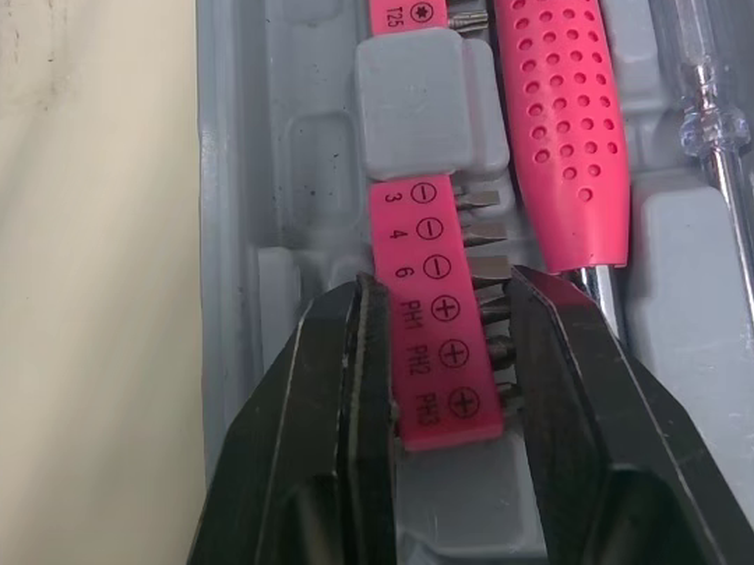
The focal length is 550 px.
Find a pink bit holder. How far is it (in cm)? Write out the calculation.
Location: (426, 315)
Opposite edges: (413, 177), (454, 443)
Apparent span = sqrt((454 - 413)^2 + (443 - 177)^2) = 269 px
Actual span ≈ 4.7 cm
Depth = focal length * actual span / apparent span = 550 * 4.7 / 269 = 9.6 cm
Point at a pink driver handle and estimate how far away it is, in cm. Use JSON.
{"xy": [552, 105], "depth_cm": 10.3}
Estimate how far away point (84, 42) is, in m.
0.138
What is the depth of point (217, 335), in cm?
10.1
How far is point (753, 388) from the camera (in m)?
0.095
